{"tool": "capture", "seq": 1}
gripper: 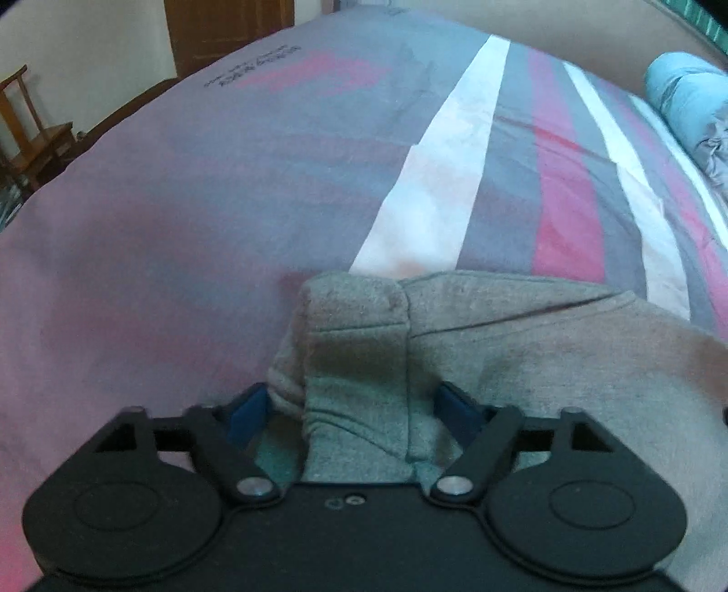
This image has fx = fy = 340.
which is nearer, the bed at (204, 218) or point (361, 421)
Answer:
point (361, 421)
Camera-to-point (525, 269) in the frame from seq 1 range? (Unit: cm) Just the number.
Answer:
16.0
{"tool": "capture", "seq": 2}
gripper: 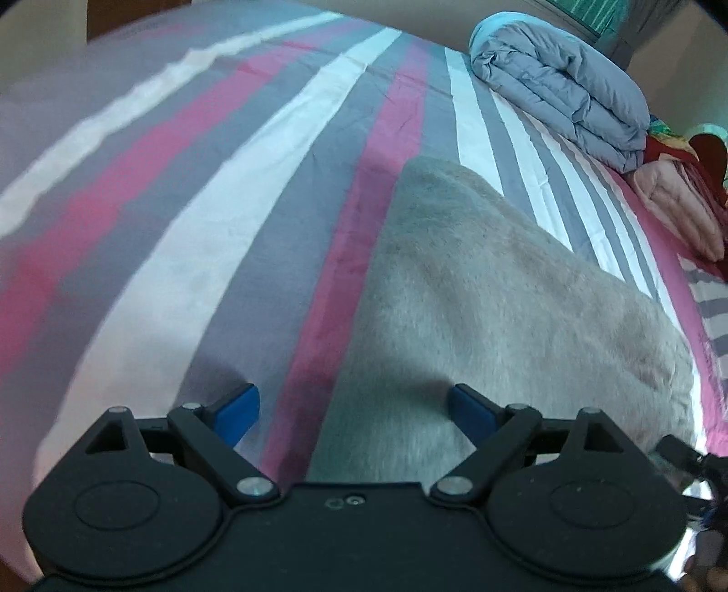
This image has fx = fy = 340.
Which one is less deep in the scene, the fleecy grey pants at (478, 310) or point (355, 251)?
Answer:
fleecy grey pants at (478, 310)
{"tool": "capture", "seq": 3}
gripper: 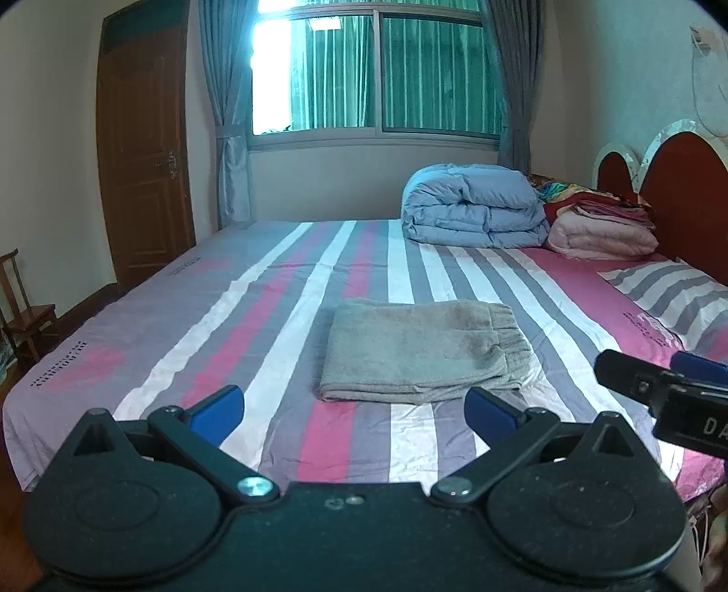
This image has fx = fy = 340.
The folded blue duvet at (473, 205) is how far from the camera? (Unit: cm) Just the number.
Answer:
109.7
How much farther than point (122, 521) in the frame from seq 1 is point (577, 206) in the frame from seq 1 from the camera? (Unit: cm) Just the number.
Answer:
15.0
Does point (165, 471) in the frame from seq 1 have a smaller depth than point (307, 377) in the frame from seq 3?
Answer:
Yes.
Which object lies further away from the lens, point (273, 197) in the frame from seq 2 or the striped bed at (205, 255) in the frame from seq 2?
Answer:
point (273, 197) in the frame from seq 2
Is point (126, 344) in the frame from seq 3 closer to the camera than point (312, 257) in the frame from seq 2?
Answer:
No.
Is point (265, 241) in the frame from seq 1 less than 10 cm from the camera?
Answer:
No.
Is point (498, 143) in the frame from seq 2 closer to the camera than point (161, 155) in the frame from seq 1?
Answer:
No.
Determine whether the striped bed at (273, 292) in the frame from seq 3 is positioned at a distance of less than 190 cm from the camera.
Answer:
Yes.
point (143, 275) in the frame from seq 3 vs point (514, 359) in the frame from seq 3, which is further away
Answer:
point (143, 275) in the frame from seq 3
